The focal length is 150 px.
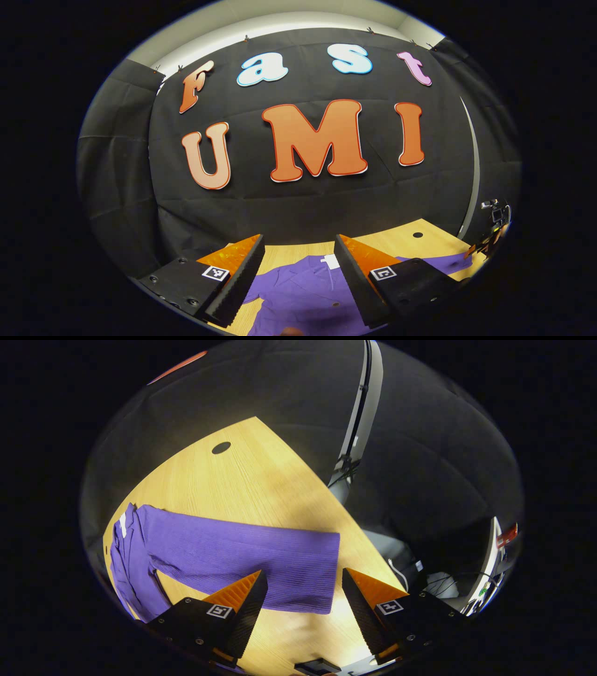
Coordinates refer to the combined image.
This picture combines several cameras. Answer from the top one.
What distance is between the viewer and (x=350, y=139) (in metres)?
0.529

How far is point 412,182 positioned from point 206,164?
953mm

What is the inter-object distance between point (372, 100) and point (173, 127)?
3.227 feet

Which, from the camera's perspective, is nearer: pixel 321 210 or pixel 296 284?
pixel 296 284

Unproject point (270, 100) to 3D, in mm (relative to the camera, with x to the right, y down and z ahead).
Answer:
(-109, -326, 529)

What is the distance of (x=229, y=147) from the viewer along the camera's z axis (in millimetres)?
574

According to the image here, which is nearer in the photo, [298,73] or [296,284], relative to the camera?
[296,284]

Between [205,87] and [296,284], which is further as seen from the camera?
[205,87]

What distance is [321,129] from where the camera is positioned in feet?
1.719

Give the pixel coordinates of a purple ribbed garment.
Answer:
(303,291)

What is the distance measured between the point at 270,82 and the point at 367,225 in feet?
2.836

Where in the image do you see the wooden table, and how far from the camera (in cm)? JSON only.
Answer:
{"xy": [401, 240], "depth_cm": 53.5}

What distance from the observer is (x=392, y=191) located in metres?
0.554

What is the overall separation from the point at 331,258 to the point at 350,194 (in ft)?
1.120

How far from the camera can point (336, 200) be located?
611 mm

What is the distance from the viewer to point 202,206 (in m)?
0.638

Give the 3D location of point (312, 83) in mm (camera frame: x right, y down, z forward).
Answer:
(60, -408, 503)

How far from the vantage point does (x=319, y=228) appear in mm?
647

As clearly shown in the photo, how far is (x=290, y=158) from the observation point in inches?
22.01
